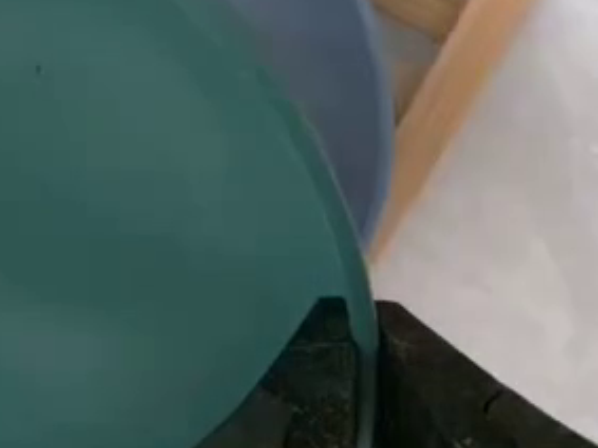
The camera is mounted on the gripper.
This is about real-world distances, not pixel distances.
Going straight from the spot at (430,313) to the spot at (457,102) covers eight centimetres.
The spot at (527,299) has a depth from the camera of twenty-three centimetres.
The camera sees the spot at (434,47) at a depth of twenty-one centimetres.
From the camera's viewpoint, the closer of the spot at (430,313) and the spot at (87,269) is the spot at (87,269).
Between the spot at (463,383) and the spot at (527,299), the distance is seventeen centimetres.
From the lens, the spot at (463,383) is about seven centimetres away.
From where the picture was taken, the spot at (457,102) is about twenty-one centimetres away.
